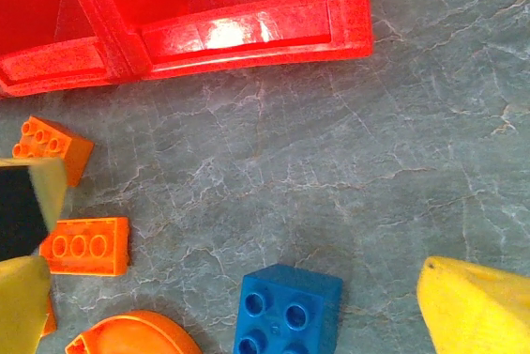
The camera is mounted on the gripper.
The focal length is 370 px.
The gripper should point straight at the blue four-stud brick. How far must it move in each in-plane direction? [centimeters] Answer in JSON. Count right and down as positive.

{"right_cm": 1.8, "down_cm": 4.1}

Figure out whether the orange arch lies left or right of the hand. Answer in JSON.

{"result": "left"}

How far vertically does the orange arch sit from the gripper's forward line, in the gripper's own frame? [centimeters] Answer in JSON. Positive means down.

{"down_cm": 10.5}

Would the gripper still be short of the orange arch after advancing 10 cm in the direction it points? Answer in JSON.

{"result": false}

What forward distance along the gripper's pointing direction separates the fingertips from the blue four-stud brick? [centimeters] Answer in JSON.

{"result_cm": 1.9}

